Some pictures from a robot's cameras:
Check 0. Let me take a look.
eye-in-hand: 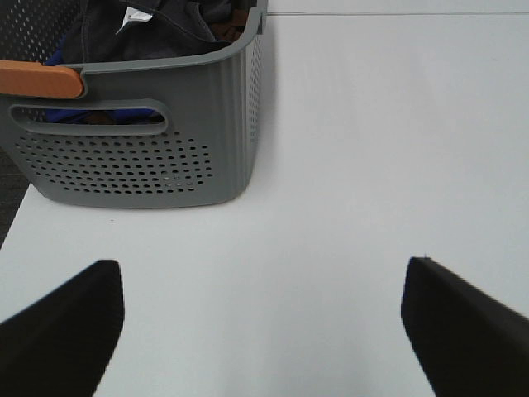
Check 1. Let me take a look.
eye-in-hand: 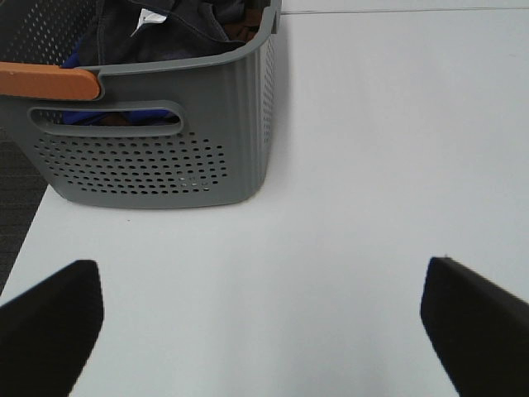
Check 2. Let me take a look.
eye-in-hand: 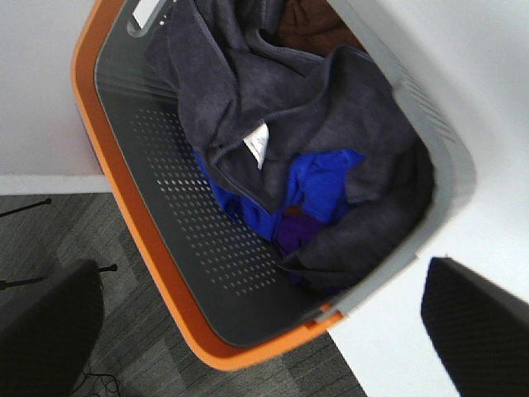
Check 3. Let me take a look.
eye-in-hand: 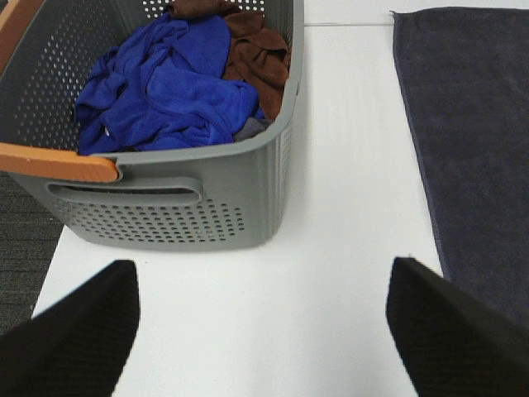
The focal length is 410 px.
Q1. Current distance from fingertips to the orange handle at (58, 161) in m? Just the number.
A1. 0.21

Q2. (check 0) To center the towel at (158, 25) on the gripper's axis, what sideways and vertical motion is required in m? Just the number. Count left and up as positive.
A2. (0.10, 0.07)

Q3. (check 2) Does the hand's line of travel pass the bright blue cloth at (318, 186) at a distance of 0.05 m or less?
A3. no

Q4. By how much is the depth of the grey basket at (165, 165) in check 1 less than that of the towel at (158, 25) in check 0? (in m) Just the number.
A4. 0.06

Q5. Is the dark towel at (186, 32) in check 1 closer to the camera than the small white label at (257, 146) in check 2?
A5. no

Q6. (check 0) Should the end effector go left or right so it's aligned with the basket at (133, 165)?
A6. left

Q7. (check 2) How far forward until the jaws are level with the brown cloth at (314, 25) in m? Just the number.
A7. 0.38

